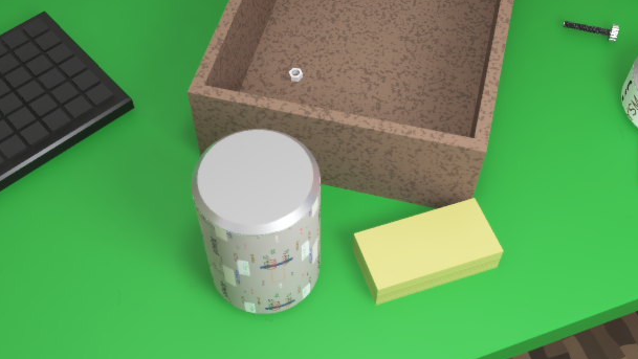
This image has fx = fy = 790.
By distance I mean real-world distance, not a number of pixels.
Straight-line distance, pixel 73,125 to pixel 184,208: eleven centimetres.
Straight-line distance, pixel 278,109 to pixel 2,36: twenty-seven centimetres.
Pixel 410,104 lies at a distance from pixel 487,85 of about nine centimetres.
